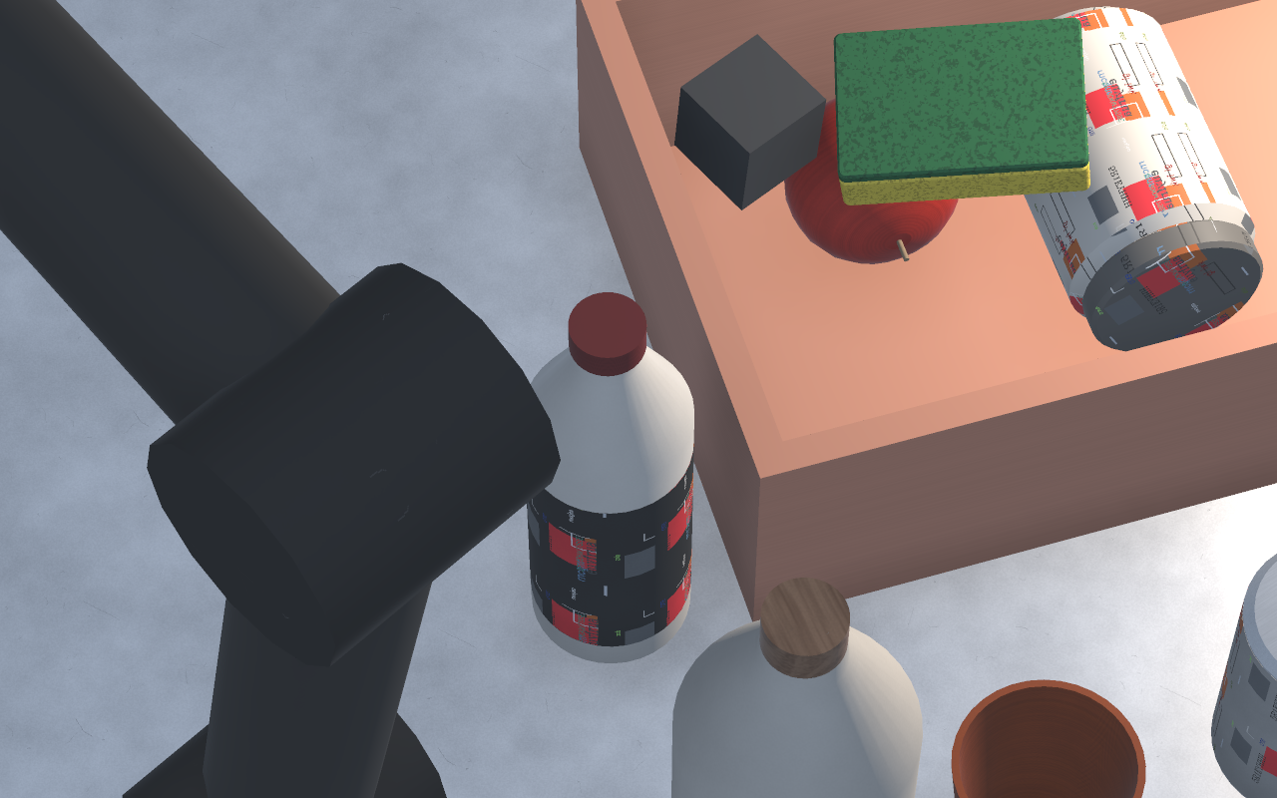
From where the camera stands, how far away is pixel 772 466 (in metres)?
1.561

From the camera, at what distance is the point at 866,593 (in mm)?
1667

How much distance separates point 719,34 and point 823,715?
19.07 inches

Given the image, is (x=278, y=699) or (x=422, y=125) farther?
(x=422, y=125)

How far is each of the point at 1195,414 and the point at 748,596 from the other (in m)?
0.202

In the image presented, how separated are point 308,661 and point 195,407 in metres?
0.080

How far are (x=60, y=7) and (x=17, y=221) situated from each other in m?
0.084

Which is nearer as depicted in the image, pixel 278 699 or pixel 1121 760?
pixel 278 699

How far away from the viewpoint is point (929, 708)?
163.8 centimetres

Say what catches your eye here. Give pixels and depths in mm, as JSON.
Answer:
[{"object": "sponge", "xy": [961, 112], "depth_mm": 1660}, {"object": "bottle", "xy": [614, 490], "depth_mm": 1529}]

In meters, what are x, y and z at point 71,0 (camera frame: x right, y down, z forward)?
(-0.266, -0.187, 1.837)

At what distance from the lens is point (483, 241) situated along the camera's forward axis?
5.787 ft

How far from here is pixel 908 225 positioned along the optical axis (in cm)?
170.6

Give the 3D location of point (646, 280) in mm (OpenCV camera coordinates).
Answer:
(4, -51, 1703)

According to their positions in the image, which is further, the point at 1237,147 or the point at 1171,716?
the point at 1237,147

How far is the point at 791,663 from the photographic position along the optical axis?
1.305 meters

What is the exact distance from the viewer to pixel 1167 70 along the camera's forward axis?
5.633ft

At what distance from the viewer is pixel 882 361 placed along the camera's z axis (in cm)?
172.6
